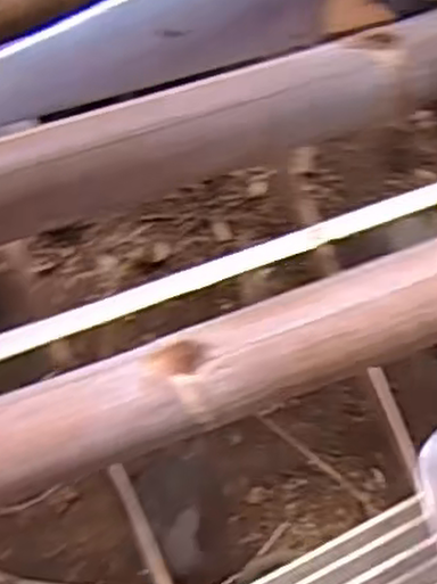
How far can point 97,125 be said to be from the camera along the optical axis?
0.537 meters

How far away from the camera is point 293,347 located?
527 millimetres

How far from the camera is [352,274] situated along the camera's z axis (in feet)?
1.810

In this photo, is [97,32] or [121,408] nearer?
[121,408]

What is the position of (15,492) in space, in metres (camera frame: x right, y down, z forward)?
(-0.130, 0.128, 0.524)

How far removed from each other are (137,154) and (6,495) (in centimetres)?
23.8

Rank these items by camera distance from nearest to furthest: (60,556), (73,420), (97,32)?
(73,420) < (97,32) < (60,556)

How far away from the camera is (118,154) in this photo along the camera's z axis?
0.535m

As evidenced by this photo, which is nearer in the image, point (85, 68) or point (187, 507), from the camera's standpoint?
point (85, 68)

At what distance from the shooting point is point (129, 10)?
0.594 metres

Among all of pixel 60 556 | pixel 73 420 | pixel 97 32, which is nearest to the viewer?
pixel 73 420

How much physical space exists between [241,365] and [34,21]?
307mm

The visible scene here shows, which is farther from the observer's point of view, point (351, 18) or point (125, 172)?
point (351, 18)

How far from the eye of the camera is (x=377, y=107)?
598 mm

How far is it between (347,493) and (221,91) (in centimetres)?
56.8

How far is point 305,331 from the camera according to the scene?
0.526 metres

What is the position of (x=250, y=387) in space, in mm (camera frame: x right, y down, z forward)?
(21, 62, 531)

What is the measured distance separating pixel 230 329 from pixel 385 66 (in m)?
0.224

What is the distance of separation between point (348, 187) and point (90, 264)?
0.315 m

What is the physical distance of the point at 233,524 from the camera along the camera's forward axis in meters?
0.939

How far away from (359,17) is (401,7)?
34mm

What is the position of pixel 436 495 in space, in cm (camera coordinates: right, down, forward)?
(14.8, 13.8, 55.5)

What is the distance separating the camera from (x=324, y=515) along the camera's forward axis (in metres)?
0.962
